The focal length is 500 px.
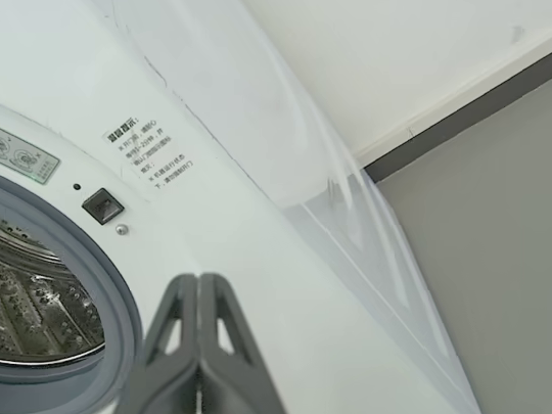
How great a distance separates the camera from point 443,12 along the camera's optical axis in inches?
34.41

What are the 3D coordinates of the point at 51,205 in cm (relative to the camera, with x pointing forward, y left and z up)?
(34.8, 16.2, 0.2)

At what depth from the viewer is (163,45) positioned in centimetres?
32.0

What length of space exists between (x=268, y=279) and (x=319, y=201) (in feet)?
0.390

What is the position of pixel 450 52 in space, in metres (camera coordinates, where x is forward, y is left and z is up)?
(0.910, -0.278, 0.250)

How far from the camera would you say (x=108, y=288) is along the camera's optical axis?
1.276 feet

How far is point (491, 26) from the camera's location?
35.00 inches

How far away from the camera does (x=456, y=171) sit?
3.061 ft

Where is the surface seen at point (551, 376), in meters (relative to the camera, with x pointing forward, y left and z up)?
(0.592, -0.302, -0.189)

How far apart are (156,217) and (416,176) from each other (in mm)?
737

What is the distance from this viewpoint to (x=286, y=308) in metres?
0.389

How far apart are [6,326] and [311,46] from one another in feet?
2.210

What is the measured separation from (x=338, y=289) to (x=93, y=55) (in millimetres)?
232

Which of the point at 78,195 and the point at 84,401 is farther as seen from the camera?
the point at 84,401

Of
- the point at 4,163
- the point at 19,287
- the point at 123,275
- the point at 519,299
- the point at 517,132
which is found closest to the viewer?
the point at 4,163

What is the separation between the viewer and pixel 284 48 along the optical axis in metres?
0.888

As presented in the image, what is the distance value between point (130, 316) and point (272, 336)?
0.120 m

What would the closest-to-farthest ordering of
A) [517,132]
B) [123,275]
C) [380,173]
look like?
[123,275] → [517,132] → [380,173]

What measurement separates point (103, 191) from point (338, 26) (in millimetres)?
640

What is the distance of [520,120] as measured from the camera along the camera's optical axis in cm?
92.4

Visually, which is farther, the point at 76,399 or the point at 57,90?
the point at 76,399

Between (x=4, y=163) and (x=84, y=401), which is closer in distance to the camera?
(x=4, y=163)

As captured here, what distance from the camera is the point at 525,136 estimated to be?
2.921 ft
